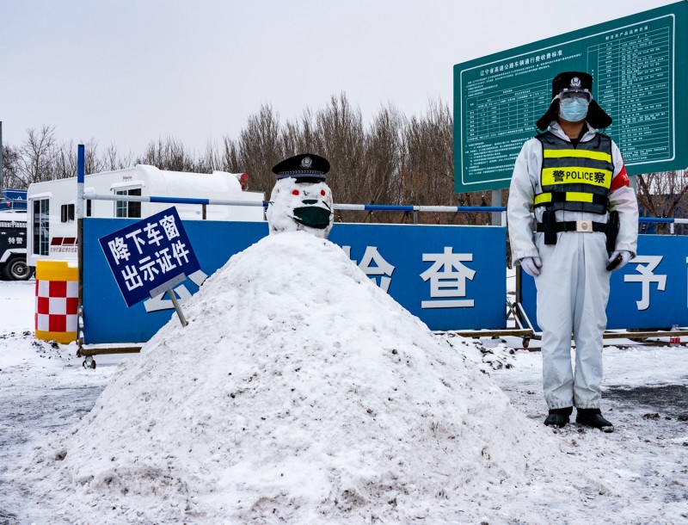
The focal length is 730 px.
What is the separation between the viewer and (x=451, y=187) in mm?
31344

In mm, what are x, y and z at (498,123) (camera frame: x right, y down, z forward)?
(2115, -1903, 9953)

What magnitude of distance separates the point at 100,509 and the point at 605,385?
4507 millimetres

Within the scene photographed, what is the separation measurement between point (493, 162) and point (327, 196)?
5.66 m

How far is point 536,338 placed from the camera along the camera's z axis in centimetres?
845

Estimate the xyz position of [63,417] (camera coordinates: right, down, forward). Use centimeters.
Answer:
(-180, 100, 466)

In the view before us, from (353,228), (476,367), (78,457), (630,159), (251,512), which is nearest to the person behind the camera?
(251,512)

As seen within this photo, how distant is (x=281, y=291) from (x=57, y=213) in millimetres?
13819

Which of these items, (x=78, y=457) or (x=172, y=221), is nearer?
(x=78, y=457)

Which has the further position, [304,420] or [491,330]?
[491,330]

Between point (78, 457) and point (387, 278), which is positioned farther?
point (387, 278)

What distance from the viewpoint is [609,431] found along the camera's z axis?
13.9 feet

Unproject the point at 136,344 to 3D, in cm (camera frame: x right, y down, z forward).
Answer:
(-190, 75, 666)

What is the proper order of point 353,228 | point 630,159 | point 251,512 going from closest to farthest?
point 251,512 → point 353,228 → point 630,159

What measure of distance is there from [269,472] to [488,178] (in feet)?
25.5

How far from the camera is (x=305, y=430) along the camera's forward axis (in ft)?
10.1

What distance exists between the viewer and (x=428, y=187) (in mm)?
31875

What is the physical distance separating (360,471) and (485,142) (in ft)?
25.8

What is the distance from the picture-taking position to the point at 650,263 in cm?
886

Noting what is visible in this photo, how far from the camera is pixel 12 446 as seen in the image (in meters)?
3.98

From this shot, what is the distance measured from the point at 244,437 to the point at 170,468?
0.32 metres

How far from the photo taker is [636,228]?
14.8ft

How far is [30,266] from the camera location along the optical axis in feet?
59.9
